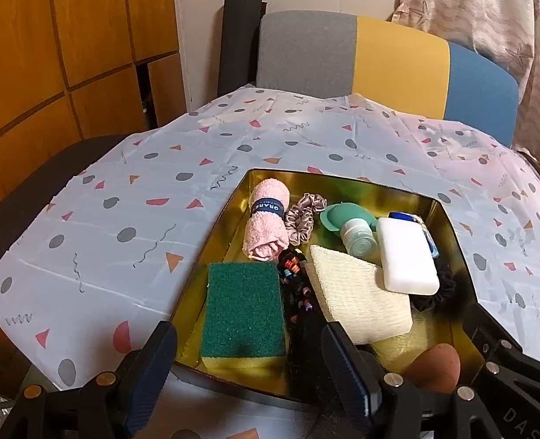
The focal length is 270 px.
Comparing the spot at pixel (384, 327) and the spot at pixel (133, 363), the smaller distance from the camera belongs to the spot at pixel (133, 363).
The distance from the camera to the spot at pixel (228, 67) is 1067 millimeters.
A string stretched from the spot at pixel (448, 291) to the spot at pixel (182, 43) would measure 1564 millimeters.
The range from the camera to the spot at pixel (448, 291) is 234 millimeters.
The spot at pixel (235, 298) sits 231 millimeters from the camera.
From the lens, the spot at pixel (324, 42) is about 862 millimeters away.
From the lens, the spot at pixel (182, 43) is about 1196 millimeters away.
